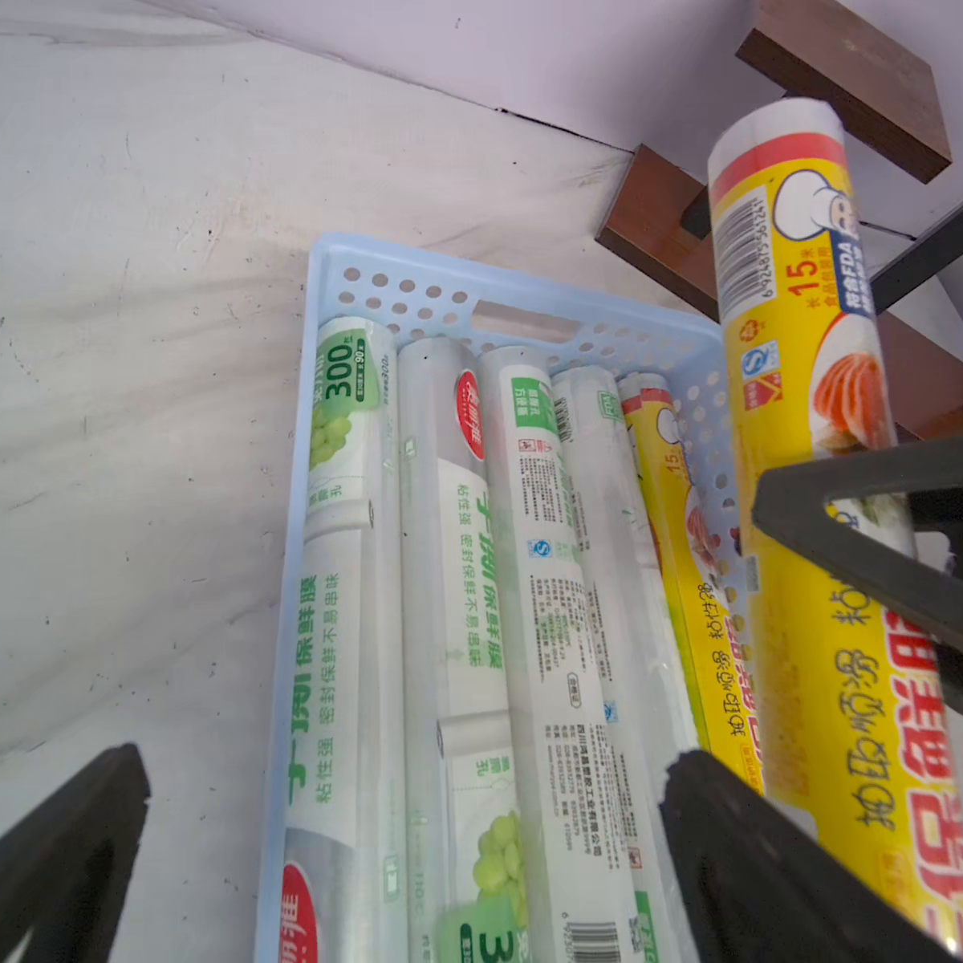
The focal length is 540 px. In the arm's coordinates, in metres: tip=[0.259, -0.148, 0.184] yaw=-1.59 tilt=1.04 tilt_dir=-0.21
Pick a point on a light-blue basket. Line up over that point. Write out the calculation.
Light-blue basket: pixel (422, 292)
Spot straight below the gripper: (310, 799)
Offset right in the picture: about 0.033 m
Offset up in the picture: about 0.222 m
Picture right, in the arm's axes = (cos(yaw), sin(yaw)) = (cos(-1.59), sin(-1.59)) = (-0.019, -1.000)
Picture up, in the arm's axes = (-sin(yaw), cos(yaw)) = (1.000, -0.019)
Move = offset right * picture right + offset up * picture up = 0.033 * (-0.019, -1.000) + 0.222 * (1.000, -0.019) = (0.221, -0.037) m
Target = tip + move = (0.259, -0.148) + (0.221, -0.037) = (0.480, -0.185) m
Length of the move = sqrt(0.221^2 + (-0.037)^2) = 0.224 m
Lined up to begin with (within 0.02 m)? 0.224 >= 0.02, so no
